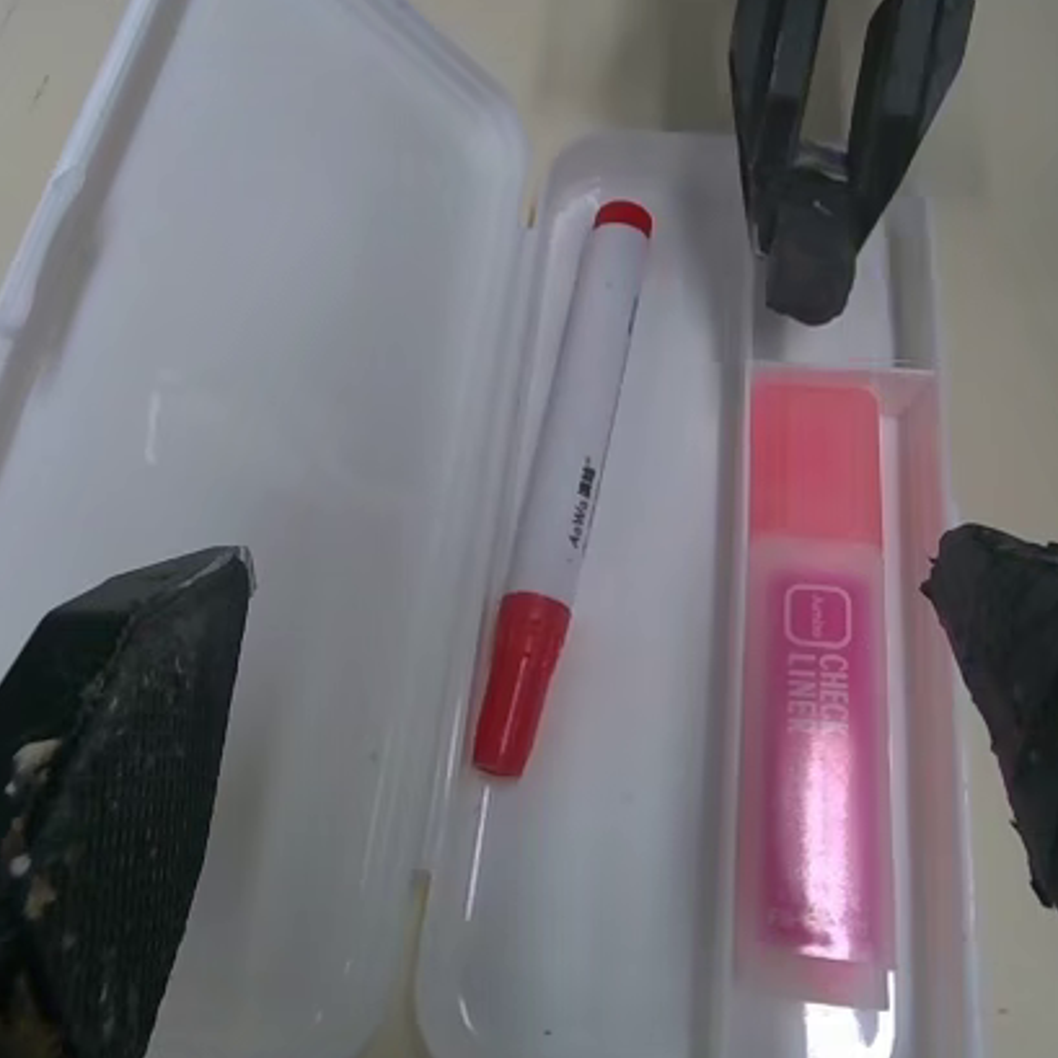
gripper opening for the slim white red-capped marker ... 14 millimetres
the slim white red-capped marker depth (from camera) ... 207 millimetres
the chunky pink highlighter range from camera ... 184 millimetres
